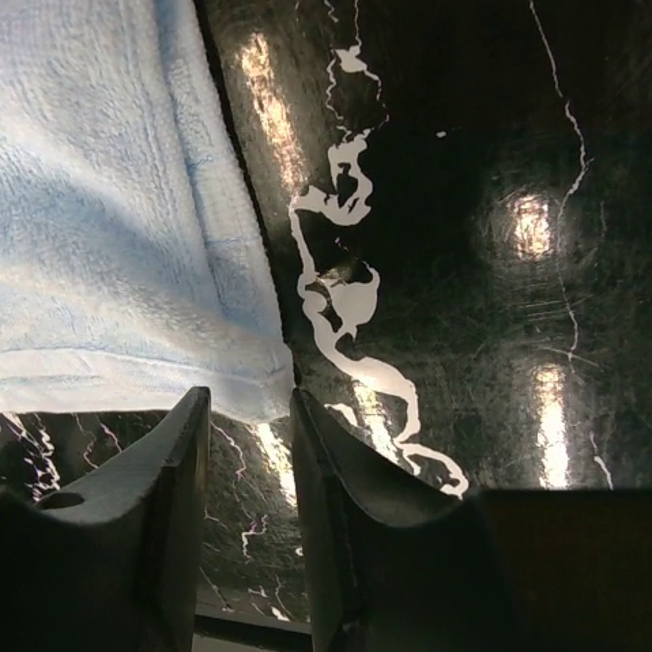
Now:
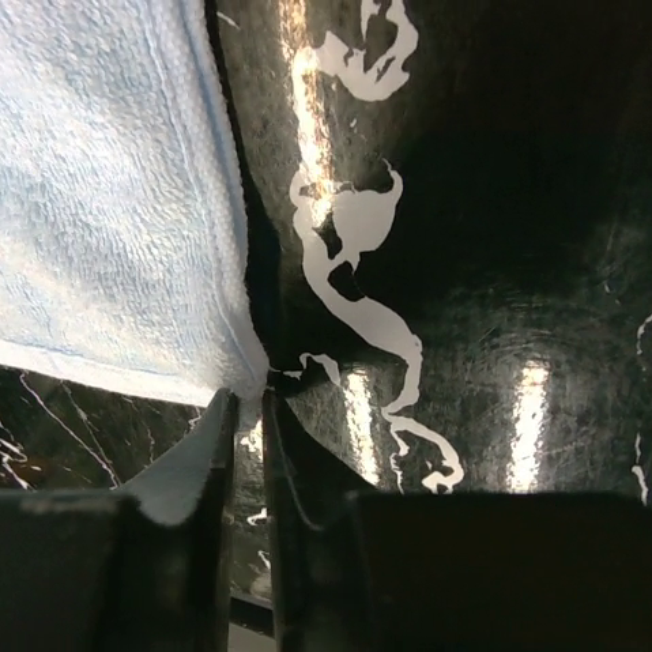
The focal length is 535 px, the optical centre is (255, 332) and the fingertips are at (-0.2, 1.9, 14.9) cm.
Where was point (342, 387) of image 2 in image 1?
[359, 426]
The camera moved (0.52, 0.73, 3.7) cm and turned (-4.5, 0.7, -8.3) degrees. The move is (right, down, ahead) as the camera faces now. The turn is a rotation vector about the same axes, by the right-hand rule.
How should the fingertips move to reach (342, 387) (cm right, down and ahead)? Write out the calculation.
In image 1: (359, 426)
Lens distortion: small
With the camera's turn undone = (359, 426) rotated by (4.5, -0.7, 8.3) degrees = (340, 396)
Parallax in y = 396 − 387 = 9 px, too small to triangulate
Depth by eye ≈ 14.0 cm
Right of the camera = (x − centre x) × depth / focal length = (342 − 255) × 14.0 / 535 = 2.3 cm
Down from the camera = (y − centre y) × depth / focal length = (387 − 332) × 14.0 / 535 = 1.4 cm
Offset = (right, down, depth) − fingertips = (2.3, 1.4, 14.0) − (-0.2, 1.9, 14.9) = (2.5, -0.5, -0.9) cm
If I closed now, would that point be between the fingertips? maybe
